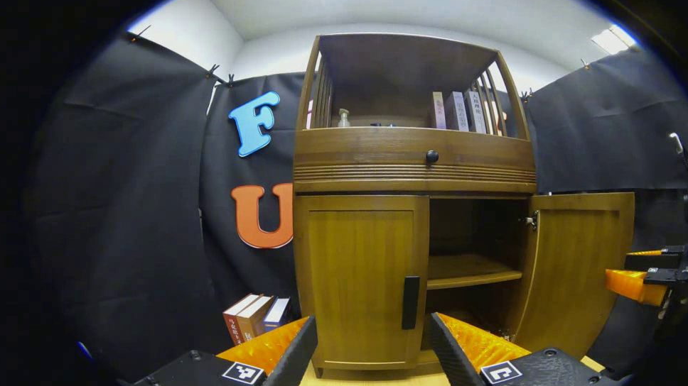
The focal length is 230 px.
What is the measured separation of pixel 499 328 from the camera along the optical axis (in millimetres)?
424

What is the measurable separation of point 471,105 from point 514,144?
28.4 centimetres

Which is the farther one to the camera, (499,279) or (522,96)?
(522,96)

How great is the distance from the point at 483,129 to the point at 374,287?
0.614 meters

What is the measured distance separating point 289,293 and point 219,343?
0.491 m

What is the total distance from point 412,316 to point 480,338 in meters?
0.378

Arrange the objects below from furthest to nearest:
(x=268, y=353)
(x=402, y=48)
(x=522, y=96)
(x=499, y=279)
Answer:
1. (x=522, y=96)
2. (x=402, y=48)
3. (x=499, y=279)
4. (x=268, y=353)

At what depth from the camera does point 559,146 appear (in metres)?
0.789

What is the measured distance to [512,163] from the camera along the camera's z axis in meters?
0.412

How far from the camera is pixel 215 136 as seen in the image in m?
0.926

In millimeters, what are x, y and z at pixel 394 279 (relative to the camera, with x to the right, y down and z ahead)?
(99, 197, 418)

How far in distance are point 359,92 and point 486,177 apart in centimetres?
63.5

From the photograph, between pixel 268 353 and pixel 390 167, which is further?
pixel 390 167

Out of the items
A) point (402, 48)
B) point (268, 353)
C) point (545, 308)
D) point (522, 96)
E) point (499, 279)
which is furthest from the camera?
point (522, 96)

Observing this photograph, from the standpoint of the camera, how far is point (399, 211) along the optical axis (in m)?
0.429

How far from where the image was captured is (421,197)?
42.8 cm

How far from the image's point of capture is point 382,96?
82.8cm

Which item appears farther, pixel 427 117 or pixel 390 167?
pixel 427 117

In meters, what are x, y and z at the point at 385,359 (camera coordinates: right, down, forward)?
(0.084, 0.455, 0.404)

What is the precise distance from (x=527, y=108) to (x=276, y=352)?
148.9 cm

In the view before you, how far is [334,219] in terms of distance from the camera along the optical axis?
0.437 m

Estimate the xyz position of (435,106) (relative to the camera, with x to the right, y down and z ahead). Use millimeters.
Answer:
(277, -323, 640)

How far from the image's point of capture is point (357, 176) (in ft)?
1.446
